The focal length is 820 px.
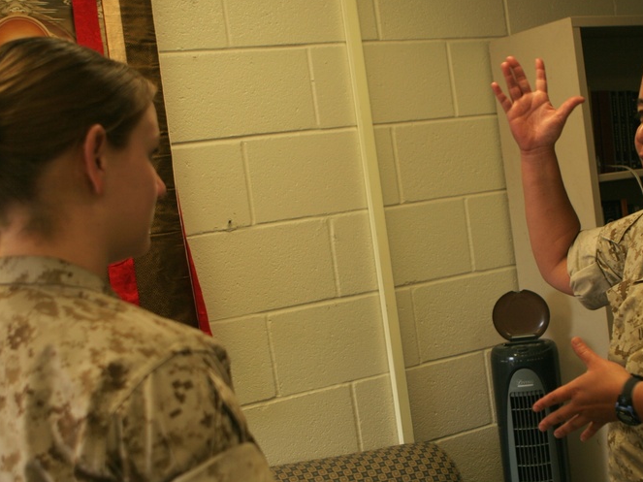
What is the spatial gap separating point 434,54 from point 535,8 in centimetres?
43

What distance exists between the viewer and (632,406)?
1316mm

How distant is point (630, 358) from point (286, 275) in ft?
3.52

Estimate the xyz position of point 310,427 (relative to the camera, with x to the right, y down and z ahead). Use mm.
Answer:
(-29, 520, 2280)

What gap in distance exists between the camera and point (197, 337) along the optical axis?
0.82m

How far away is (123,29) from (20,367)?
143 cm

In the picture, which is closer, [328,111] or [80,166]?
[80,166]

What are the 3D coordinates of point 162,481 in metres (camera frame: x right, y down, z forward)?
(-0.15, 0.22, 0.75)

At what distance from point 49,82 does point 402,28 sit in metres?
1.75

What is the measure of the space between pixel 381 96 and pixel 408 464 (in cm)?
105

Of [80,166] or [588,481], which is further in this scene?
[588,481]

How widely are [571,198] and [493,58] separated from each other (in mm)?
537

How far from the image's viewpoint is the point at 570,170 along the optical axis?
2277 mm

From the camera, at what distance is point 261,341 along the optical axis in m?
2.23

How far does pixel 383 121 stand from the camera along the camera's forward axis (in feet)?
7.89

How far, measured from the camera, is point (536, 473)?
7.51 ft

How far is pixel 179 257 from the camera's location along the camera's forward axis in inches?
82.5

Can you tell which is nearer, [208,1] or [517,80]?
[517,80]

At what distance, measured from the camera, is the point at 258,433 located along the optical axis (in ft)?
7.29

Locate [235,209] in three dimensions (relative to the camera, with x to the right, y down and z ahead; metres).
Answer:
(-0.23, -0.08, 2.21)

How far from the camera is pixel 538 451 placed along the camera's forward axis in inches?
90.1

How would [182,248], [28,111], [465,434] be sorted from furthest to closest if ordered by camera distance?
[465,434]
[182,248]
[28,111]

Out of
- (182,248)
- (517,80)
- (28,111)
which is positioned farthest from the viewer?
(182,248)
